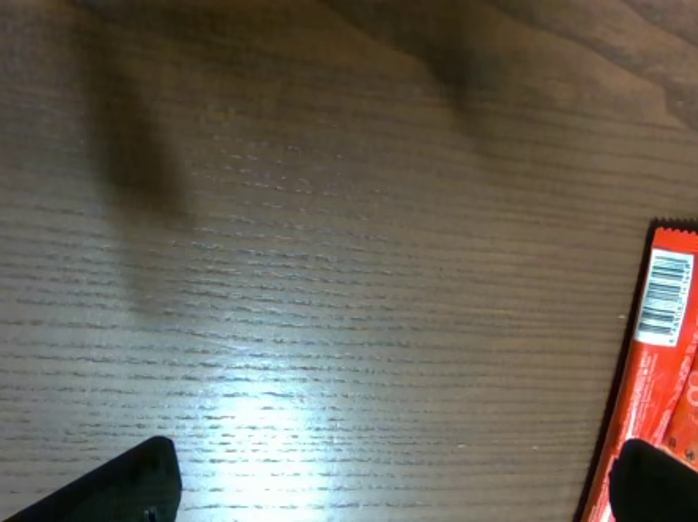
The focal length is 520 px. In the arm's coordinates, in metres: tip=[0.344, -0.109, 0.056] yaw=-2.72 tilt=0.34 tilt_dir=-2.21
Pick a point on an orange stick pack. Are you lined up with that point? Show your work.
Orange stick pack: at (689, 255)
Where the gripper would land: (323, 334)
Offset right in the picture ≈ 0.127 m
Offset up in the picture ≈ 0.019 m
Picture right, in the arm's axes = (cos(yaw), sin(yaw)) = (cos(-2.72), sin(-2.72)) = (-0.912, -0.409)
Picture up, in the arm's axes = (-sin(yaw), cos(yaw)) = (0.409, -0.912)
Move = offset right * picture right + offset up * picture up = 0.127 * (-0.912, -0.409) + 0.019 * (0.409, -0.912) = (-0.108, -0.069) m
New position = tip + move = (0.344, -0.109) + (-0.108, -0.069) = (0.236, -0.178) m
Distance to move = sqrt((-0.108)^2 + (-0.069)^2) = 0.128 m
Lined up (within 0.02 m)? 0.128 >= 0.02, so no
